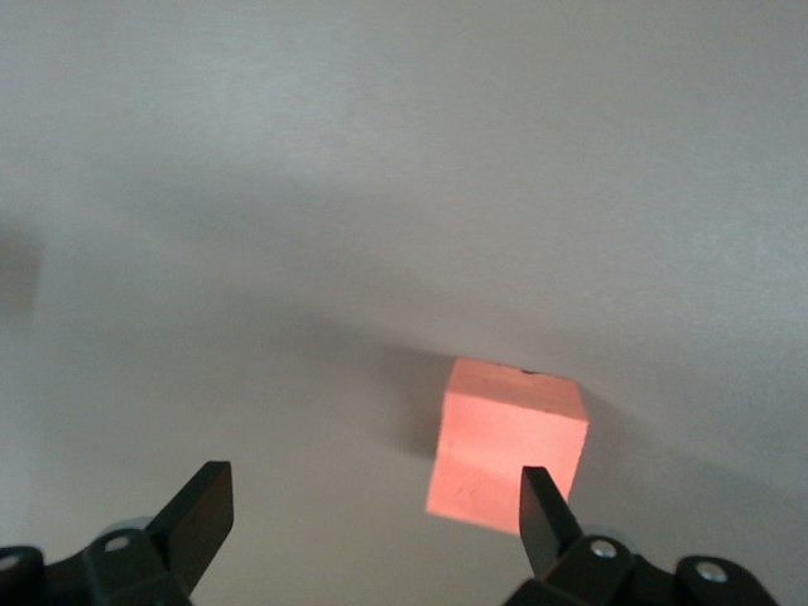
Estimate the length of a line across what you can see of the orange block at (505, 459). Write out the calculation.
True span: about 7.4 cm
Opposite edges: (492, 527), (524, 373)
Apparent span = sqrt((524 - 492)^2 + (527 - 373)^2) = 157 px
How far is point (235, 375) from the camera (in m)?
0.301
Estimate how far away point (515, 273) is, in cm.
25.3
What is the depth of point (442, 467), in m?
0.218
